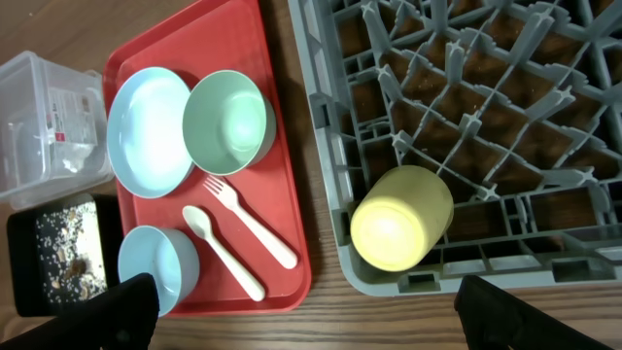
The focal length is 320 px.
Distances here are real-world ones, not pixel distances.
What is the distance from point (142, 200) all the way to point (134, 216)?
0.03m

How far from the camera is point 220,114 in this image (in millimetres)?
406

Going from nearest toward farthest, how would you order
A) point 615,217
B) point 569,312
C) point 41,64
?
point 615,217 < point 569,312 < point 41,64

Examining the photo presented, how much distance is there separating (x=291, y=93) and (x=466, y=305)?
0.32 m

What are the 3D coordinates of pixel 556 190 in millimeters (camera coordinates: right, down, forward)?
(205, 13, 257)

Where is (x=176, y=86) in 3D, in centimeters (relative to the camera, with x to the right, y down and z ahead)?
(-18.5, -12.4, 44.1)

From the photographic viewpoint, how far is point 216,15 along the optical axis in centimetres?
41.8

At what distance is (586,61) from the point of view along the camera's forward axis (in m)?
0.26

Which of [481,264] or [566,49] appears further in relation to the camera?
[566,49]

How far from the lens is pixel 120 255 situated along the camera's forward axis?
0.43 metres

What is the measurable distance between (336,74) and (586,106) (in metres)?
0.21

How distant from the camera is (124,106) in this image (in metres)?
0.48

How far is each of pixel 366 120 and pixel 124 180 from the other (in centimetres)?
36.8

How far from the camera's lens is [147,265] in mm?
458

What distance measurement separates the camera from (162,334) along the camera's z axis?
463mm

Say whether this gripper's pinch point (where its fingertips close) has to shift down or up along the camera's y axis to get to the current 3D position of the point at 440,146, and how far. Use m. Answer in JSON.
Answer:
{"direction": "up", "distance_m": 0.062}

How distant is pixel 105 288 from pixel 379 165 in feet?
1.60

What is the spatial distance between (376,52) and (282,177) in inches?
6.77

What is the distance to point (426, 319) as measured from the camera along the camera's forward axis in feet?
1.03

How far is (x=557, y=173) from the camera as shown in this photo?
25.0 cm

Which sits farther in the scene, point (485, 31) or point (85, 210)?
point (85, 210)

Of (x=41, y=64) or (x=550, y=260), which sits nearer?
(x=550, y=260)

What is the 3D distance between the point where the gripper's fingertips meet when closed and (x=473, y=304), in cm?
4.7

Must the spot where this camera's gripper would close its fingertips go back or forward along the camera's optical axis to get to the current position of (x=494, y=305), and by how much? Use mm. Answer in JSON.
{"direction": "back", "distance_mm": 17}

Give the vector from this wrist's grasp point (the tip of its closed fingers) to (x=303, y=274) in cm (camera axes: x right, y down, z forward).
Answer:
(-0.5, 8.1, 26.9)

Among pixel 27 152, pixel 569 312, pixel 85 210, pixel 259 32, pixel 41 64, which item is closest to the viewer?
pixel 569 312

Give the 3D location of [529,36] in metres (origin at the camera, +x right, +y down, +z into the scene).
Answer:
(0.171, -0.106, 0.241)
